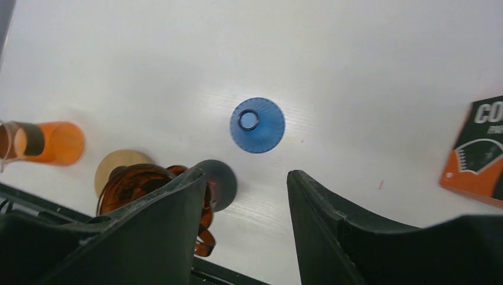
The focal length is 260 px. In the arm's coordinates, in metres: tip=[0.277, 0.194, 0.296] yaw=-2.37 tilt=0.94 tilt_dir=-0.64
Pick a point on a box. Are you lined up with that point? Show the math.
Box: at (472, 176)
Spot straight below the gripper: (282, 160)
Error right in the image ≈ 0.246 m
Error up in the image ≈ -0.017 m
Image right, in the arm's axes = (cos(yaw), sin(yaw)) = (cos(-2.37), sin(-2.37)) = (-0.717, -0.697)
Image up, in the arm's axes = (-sin(yaw), cos(yaw)) = (0.697, -0.717)
Move = error right × image right + error up × image up = 0.246 × (-0.717, -0.697) + (-0.017) × (0.697, -0.717) = (-0.188, -0.159) m
New position = tip + move = (0.277, 0.194) + (-0.188, -0.159) = (0.089, 0.035) m
Length of the move = √((-0.188)² + (-0.159)²) = 0.246 m
Lined up (within 0.02 m)? 0.246 ≥ 0.02, so no
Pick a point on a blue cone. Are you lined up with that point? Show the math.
Blue cone: at (257, 119)
Spot straight below the gripper: (282, 160)
Error right in the image ≈ -0.030 m
Error up in the image ≈ 0.060 m
Image right, in the arm's axes = (cos(yaw), sin(yaw)) = (cos(-2.37), sin(-2.37)) = (-0.717, -0.697)
Image up, in the arm's axes = (-sin(yaw), cos(yaw)) = (0.697, -0.717)
Move = error right × image right + error up × image up = -0.030 × (-0.717, -0.697) + 0.060 × (0.697, -0.717) = (0.063, -0.022) m
New position = tip + move = (0.277, 0.194) + (0.063, -0.022) = (0.340, 0.172) m
Length of the move = √(0.063² + (-0.022)²) = 0.067 m
Lined up (within 0.02 m)? 0.067 ≥ 0.02, so no
